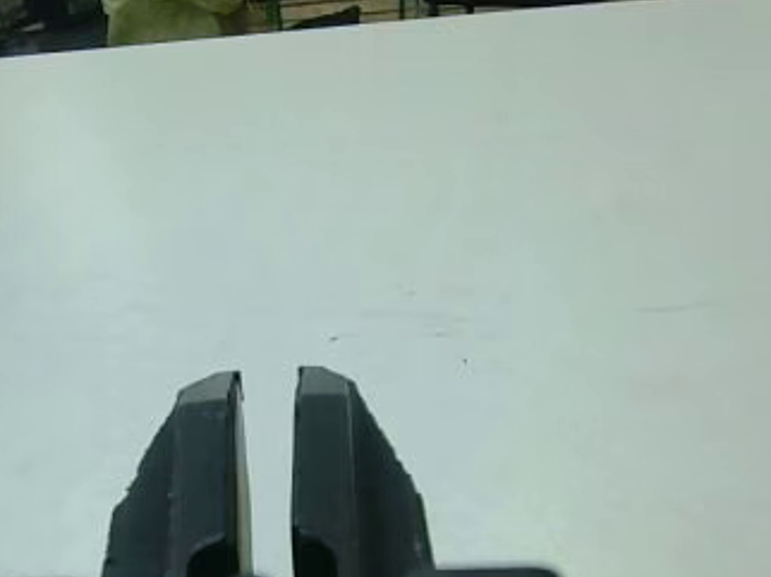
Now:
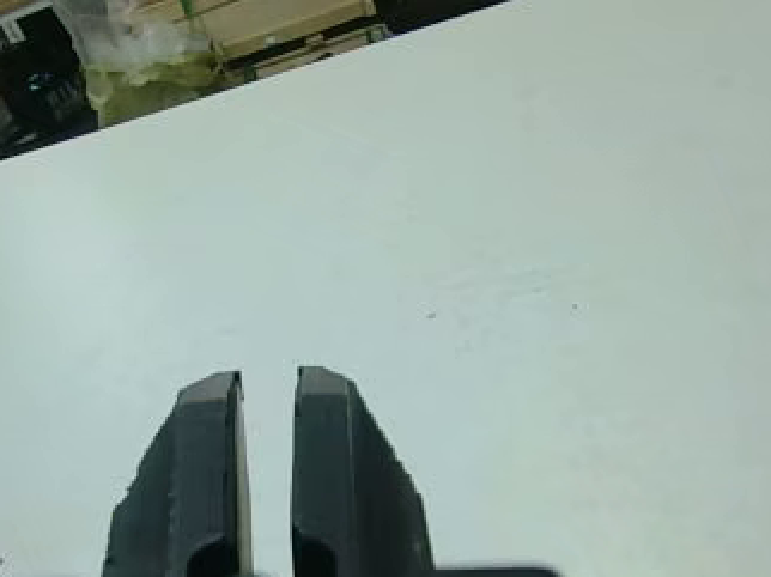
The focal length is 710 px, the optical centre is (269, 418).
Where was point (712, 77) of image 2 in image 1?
[670, 142]
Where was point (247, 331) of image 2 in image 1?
[154, 309]
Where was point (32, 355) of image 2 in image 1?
out of view
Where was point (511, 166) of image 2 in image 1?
[456, 191]
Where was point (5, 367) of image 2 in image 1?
out of view
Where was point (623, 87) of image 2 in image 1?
[587, 132]
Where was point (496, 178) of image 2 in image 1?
[438, 201]
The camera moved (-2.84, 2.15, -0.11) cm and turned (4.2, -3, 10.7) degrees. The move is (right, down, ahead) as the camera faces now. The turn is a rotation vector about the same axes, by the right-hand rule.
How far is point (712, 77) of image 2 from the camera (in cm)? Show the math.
Match in image 1: (670, 142)
Lens distortion: small
Corrected for the turn = (670, 142) rotated by (-4.2, 3, -10.7) degrees = (653, 121)
Disparity in x = 653 − 712 = -59 px
Pixels from centre = 653 − 269 = 384 px
Depth = (focal length × move right − pixels from centre × move ahead) ÷ disparity = (710 × (-2.84) − 384 × (-0.11)) ÷ (-59) = (-2016.4 − (-42.24)) ÷ (-59) = -1974.16 ÷ (-59) = 33.5 cm
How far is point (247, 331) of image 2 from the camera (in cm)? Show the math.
Match in image 1: (154, 309)
Lens distortion: small
Corrected for the turn = (154, 309) rotated by (-4.2, 3, -10.7) degrees = (179, 381)
Disparity in x = 179 − 247 = -68 px
Pixels from centre = 179 − 269 = -90 px
Depth = (focal length × move right − pixels from centre × move ahead) ÷ disparity = (710 × (-2.84) − (-90) × (-0.11)) ÷ (-68) = (-2016.4 − 9.9) ÷ (-68) = -2026.3 ÷ (-68) = 29.8 cm
